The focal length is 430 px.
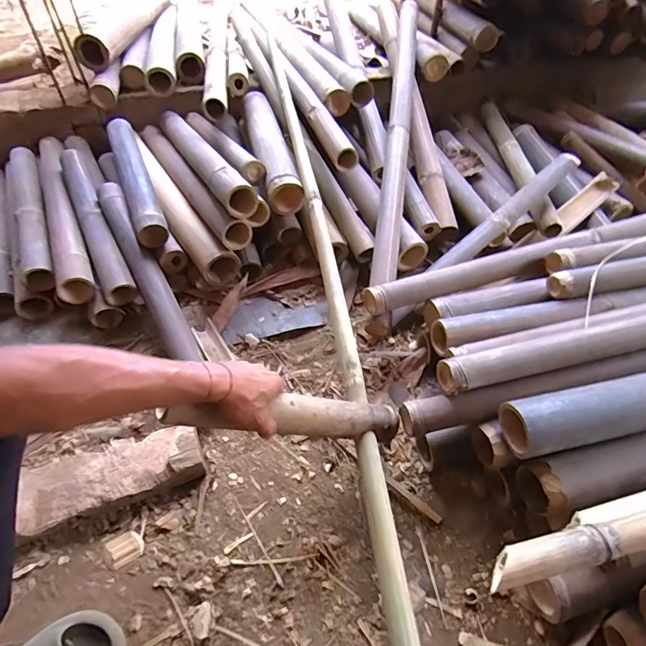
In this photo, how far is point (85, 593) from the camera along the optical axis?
0.591 m

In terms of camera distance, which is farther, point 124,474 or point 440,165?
point 440,165

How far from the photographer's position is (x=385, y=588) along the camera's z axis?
0.537 metres

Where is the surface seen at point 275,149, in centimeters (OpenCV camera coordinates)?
(-11.5, -41.8, 102.8)

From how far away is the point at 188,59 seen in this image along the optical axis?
1210mm

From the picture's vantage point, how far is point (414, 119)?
1094 mm

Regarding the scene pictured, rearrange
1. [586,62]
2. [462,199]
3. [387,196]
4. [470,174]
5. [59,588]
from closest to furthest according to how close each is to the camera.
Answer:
1. [59,588]
2. [387,196]
3. [462,199]
4. [470,174]
5. [586,62]

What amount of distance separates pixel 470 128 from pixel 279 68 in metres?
0.623

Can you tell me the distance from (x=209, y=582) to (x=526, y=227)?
958 mm

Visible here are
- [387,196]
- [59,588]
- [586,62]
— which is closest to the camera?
[59,588]

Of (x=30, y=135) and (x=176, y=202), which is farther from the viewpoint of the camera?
(x=30, y=135)

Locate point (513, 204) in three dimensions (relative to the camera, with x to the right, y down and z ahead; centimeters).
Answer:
(43.2, -27.0, 97.1)

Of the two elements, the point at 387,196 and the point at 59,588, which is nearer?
the point at 59,588

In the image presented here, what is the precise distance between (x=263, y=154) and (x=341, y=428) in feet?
2.294

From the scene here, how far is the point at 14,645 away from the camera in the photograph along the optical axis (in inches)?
21.69

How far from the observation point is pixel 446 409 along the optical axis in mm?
624

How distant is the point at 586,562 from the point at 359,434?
29.8 centimetres

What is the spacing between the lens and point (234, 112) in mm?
1173

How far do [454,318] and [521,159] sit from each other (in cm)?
63.8

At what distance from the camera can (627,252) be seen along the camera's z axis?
821mm

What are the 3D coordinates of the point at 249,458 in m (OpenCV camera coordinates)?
(-0.123, 0.229, 0.721)

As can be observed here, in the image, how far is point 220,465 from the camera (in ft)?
2.332

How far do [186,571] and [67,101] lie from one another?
1.196m
